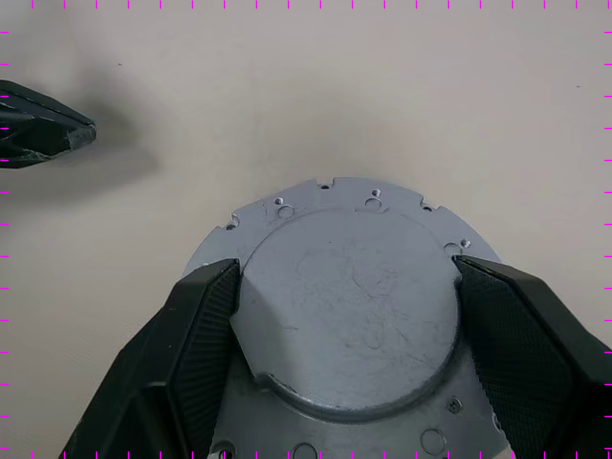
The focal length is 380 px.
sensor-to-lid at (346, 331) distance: 86 mm.
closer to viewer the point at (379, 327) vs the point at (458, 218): The point at (379, 327).
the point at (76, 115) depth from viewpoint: 152 mm.
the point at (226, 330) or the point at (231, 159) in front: The point at (226, 330).
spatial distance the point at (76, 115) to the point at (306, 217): 115 mm.
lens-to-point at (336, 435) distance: 76 mm.
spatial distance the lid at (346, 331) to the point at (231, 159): 107 mm.
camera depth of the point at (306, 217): 105 mm.
